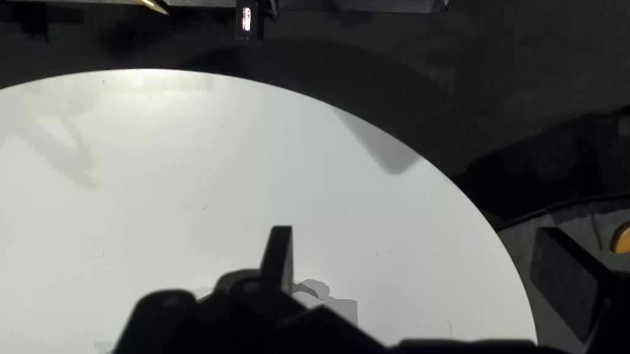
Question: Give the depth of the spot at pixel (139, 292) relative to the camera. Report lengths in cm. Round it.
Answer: 54

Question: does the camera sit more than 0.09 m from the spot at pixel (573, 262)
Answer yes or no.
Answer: Yes.

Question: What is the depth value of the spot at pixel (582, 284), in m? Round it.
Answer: 0.13

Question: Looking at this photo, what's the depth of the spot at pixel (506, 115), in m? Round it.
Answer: 1.30

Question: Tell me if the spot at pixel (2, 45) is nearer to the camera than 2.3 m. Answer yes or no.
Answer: Yes.

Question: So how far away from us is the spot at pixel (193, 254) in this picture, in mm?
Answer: 532

